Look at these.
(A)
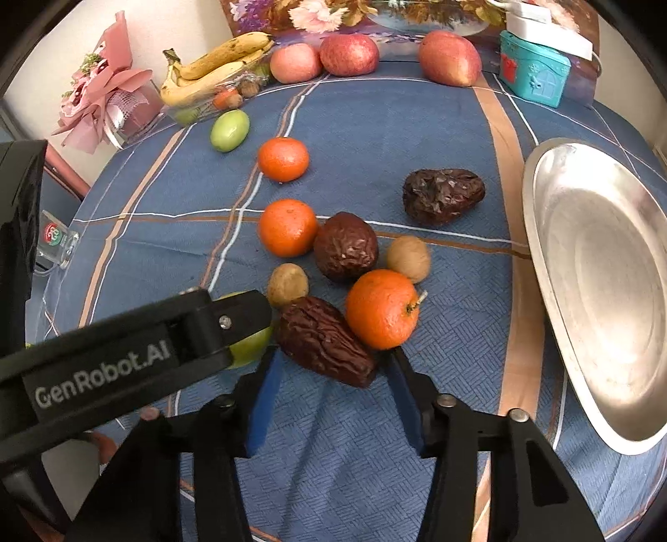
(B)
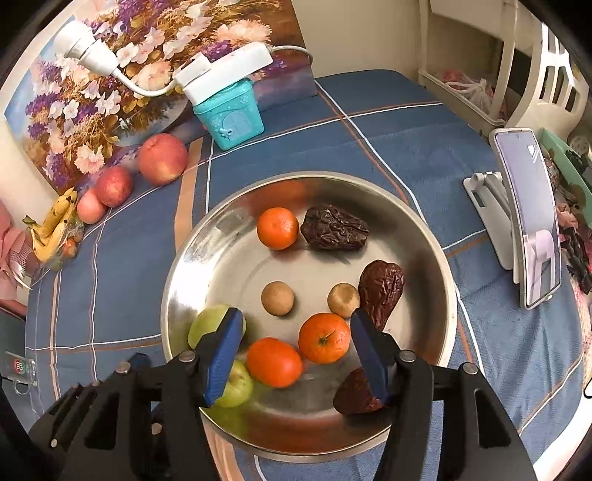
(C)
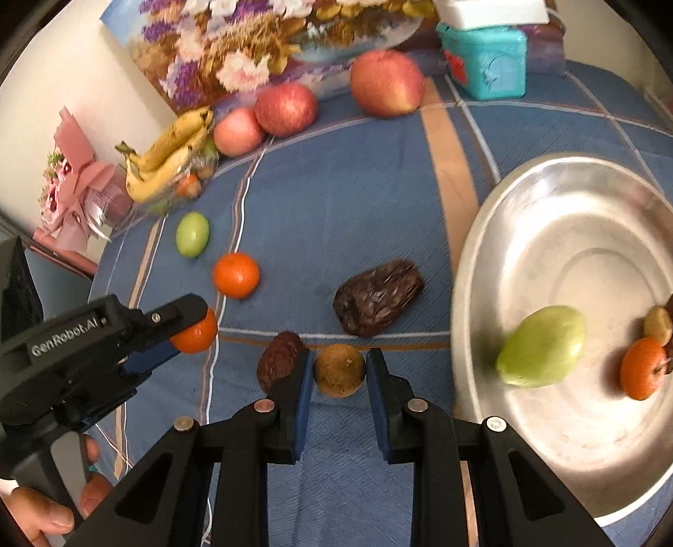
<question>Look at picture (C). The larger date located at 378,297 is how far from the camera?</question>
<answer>Close to 14 cm.</answer>
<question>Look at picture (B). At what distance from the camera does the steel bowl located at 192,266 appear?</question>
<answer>19 cm from the camera.</answer>
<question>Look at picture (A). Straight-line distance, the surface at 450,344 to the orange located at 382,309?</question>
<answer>Around 5 cm, point to point.</answer>
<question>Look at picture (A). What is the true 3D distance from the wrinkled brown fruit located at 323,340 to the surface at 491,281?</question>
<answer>Best guess: 10 cm.</answer>
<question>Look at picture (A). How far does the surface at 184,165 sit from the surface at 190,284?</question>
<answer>Roughly 18 cm.</answer>
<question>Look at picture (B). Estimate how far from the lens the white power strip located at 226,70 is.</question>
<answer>The depth is 19 cm.</answer>
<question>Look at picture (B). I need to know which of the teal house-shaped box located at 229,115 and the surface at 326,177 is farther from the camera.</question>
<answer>The more distant is the teal house-shaped box located at 229,115.</answer>
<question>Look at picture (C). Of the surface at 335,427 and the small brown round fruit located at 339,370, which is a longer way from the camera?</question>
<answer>I think the surface at 335,427.</answer>
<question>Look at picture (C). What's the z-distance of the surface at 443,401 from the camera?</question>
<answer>13 cm or so.</answer>
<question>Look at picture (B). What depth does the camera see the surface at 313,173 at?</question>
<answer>The depth is 19 cm.</answer>
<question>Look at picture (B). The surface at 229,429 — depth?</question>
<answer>The depth is 12 cm.</answer>
